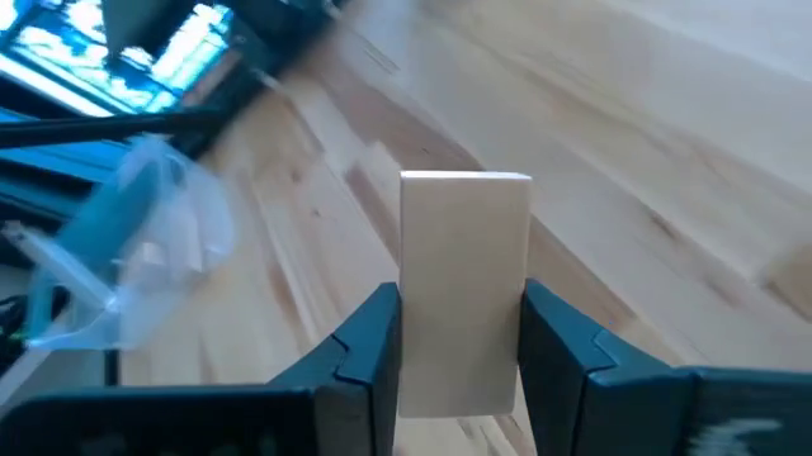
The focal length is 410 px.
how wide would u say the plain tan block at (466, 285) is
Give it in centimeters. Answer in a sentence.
From the image, the width of the plain tan block at (466, 285) is estimated at 2.8 cm.
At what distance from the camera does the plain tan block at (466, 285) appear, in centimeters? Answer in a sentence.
From where the picture was taken, the plain tan block at (466, 285) is about 9.3 cm away.
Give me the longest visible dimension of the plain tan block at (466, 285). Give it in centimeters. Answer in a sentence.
The longest visible dimension of the plain tan block at (466, 285) is 5.8 cm.
